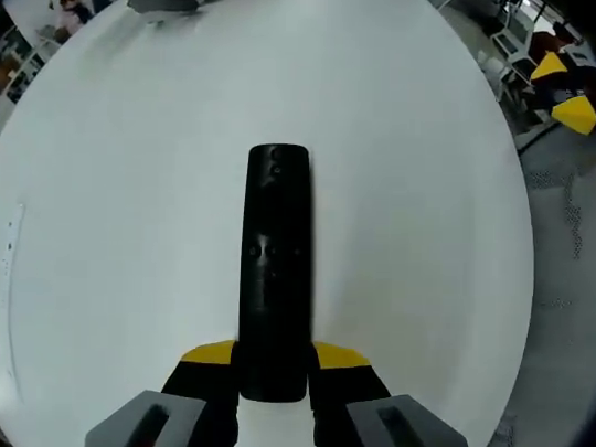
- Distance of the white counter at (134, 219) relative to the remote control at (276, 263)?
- 11.7 cm
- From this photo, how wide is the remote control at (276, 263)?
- 3.6 cm
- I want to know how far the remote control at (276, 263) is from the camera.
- 11.5 cm
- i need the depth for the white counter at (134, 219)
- 15.4 cm
